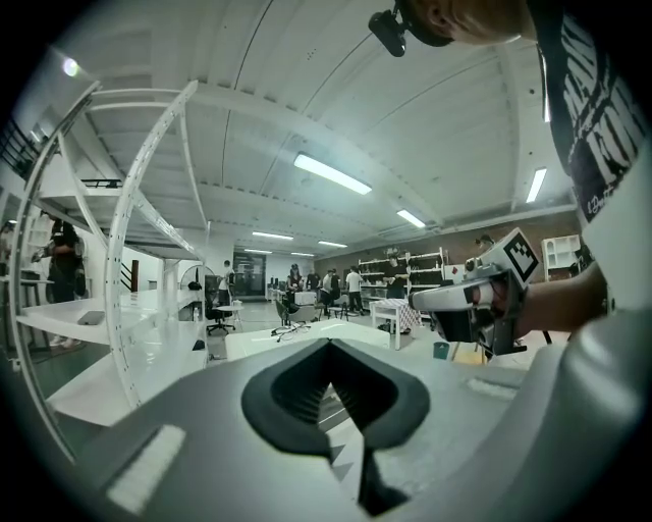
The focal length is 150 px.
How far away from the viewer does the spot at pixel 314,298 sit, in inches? Depth: 129.3 in.
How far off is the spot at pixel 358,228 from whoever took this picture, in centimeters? That's 478.5 cm.
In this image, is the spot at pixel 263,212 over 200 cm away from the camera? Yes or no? yes
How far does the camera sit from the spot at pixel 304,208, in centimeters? About 348.3 cm from the camera.
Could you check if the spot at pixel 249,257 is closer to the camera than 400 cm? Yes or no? no
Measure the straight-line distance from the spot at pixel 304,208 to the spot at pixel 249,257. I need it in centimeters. They're about 291.1 cm apart.
